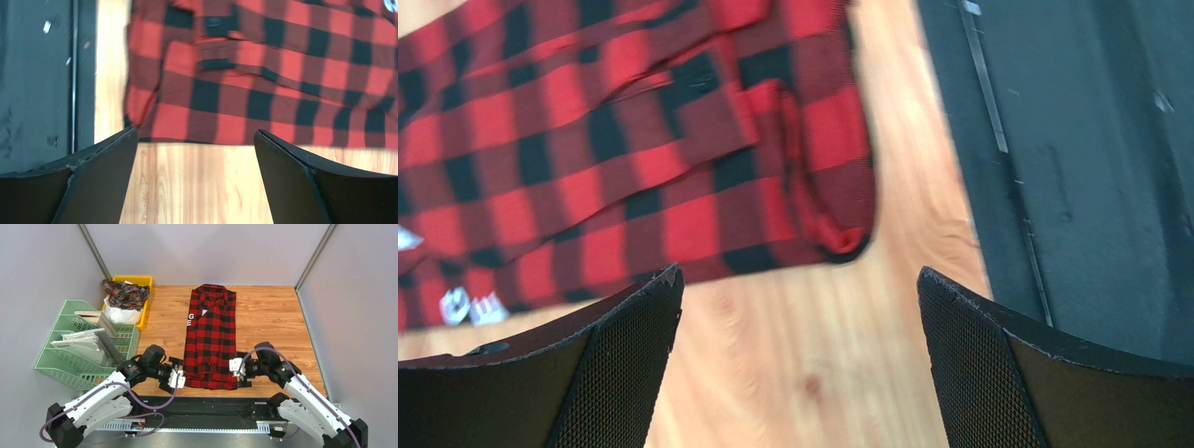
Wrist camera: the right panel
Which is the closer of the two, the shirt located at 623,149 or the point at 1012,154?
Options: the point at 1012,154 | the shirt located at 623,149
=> the point at 1012,154
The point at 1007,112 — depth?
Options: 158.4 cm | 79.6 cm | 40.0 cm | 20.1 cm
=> 20.1 cm
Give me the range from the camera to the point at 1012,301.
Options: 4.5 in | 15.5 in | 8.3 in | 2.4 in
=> 8.3 in
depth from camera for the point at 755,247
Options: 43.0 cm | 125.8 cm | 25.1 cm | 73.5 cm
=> 25.1 cm
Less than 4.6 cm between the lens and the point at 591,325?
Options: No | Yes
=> No
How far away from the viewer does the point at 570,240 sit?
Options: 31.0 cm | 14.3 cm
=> 31.0 cm
